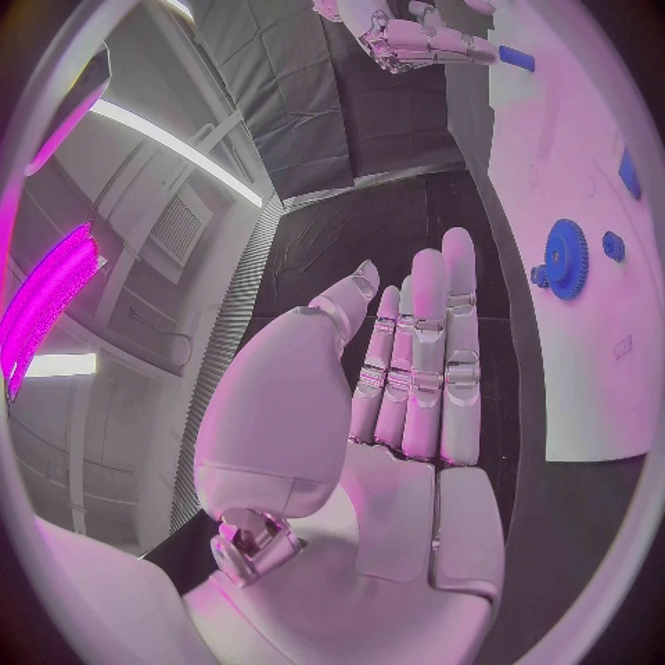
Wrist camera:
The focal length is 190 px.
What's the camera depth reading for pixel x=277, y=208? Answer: 1.54 m
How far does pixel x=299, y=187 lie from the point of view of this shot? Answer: 1.10 m
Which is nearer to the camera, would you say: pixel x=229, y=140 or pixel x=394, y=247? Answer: pixel x=394, y=247
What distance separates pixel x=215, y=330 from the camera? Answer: 1.51 m
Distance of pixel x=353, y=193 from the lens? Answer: 1.09 m
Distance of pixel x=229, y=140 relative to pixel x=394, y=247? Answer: 2.24 m
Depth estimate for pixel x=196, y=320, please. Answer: 1.70 m
